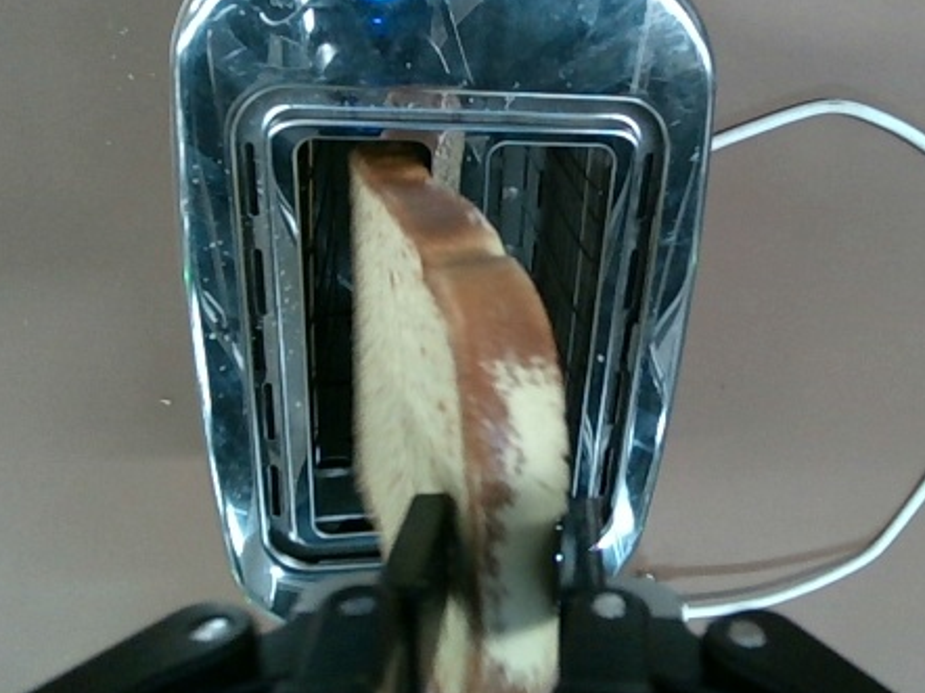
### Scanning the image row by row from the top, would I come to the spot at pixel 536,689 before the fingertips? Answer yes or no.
No.

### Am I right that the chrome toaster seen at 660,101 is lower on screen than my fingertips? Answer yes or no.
No.

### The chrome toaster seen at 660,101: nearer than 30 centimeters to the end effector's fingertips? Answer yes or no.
Yes

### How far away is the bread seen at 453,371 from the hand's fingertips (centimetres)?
It measures 3.8 centimeters.

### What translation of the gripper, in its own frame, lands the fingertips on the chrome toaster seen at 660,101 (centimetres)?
It's 4.0 centimeters right, 9.4 centimeters up and 8.0 centimeters forward.

